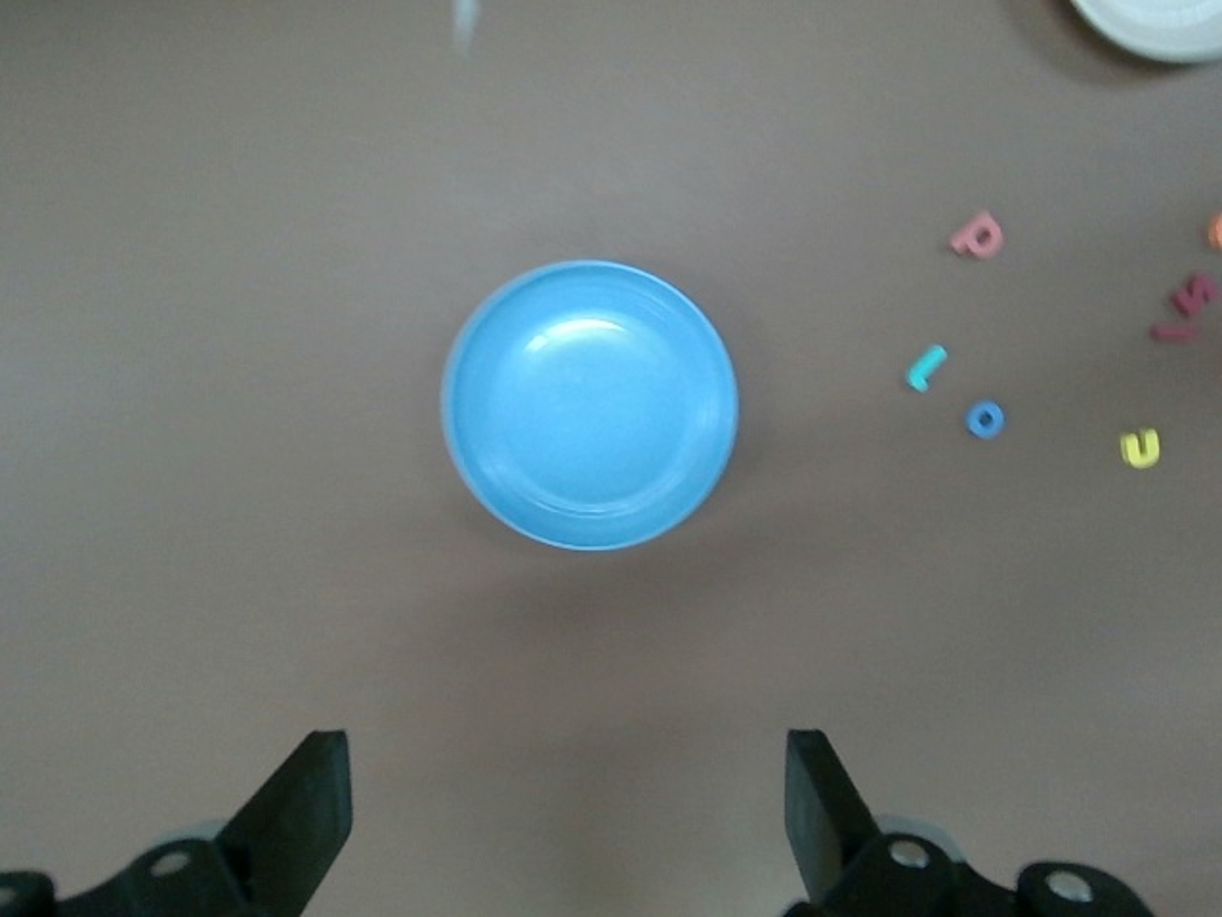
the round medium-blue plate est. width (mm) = 199
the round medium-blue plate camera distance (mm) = 520
